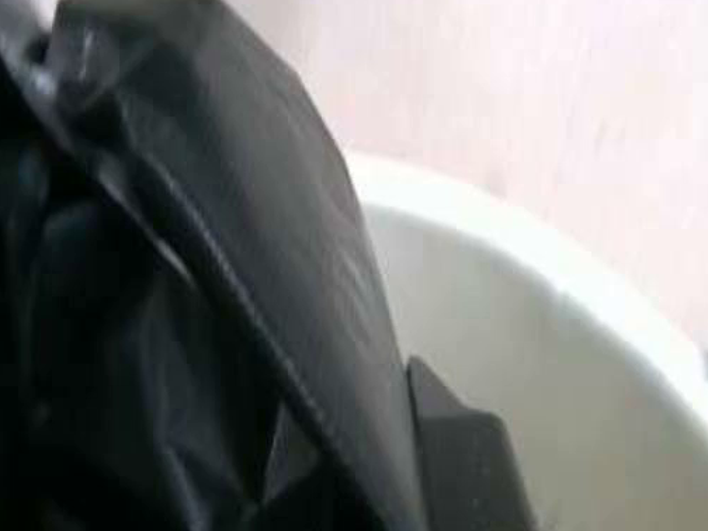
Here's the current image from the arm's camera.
the spot at pixel 347,70 depth value: 420 mm
estimated depth of the spot at pixel 509,174: 447 mm
the spot at pixel 509,174 / the spot at pixel 446,155 distance: 43 mm
depth to the spot at pixel 617,96: 413 mm
depth at the spot at pixel 446,155: 444 mm
